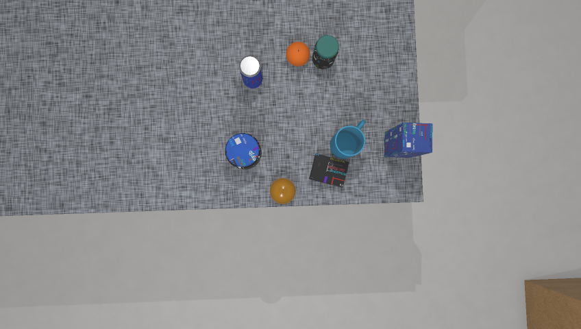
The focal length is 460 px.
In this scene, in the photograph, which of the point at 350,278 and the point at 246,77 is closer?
the point at 246,77

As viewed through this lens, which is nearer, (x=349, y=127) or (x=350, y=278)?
(x=349, y=127)

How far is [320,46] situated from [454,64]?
1.051 meters

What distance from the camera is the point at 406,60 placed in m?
1.259

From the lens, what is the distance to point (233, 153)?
1.135 metres

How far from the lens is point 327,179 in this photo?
120.6cm

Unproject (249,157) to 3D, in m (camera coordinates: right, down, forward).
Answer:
(-0.100, -0.018, 1.135)

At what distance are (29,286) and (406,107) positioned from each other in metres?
1.637

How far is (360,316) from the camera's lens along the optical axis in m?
1.905

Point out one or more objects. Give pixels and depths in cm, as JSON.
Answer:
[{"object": "box", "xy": [329, 170], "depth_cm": 120.8}, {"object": "jar", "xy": [325, 52], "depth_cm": 114.0}, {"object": "mug", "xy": [348, 141], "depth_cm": 123.9}]

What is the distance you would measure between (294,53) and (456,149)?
3.451 feet

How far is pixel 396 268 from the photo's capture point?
192.0 centimetres

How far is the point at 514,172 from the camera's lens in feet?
6.416

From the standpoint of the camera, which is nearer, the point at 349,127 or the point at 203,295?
the point at 349,127

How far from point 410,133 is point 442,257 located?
41.00 inches

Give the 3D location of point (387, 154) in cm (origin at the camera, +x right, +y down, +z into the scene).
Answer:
(25.3, -2.6, 120.6)

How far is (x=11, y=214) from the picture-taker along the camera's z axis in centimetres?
120.7

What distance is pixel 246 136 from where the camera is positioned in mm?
1138
